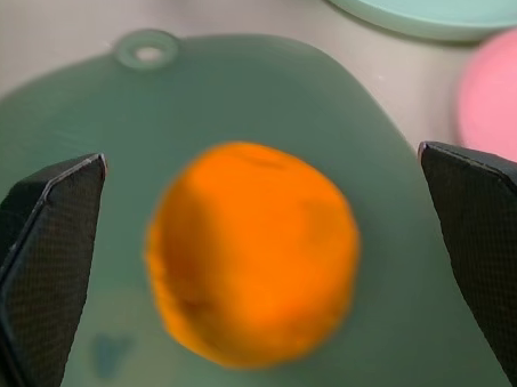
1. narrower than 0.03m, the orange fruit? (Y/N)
N
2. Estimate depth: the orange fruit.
0.130m
